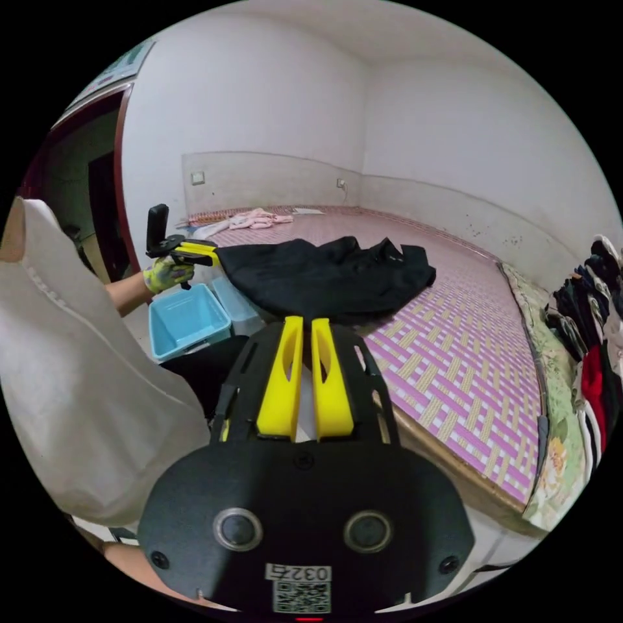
The distance from the camera to pixel 294,152 is 1.35 m.
The range from the camera to pixel 283,180 is 1.47 m.
In this image, the depth of pixel 292,195 is roughly 1.62 m.
The 3D distance between pixel 280,159 and pixel 442,189 comes to 1.64 m.
The z-distance from the camera to pixel 400,211 is 1.80 m.
Of pixel 370,187 and pixel 442,189, the one farther from the camera is pixel 370,187.
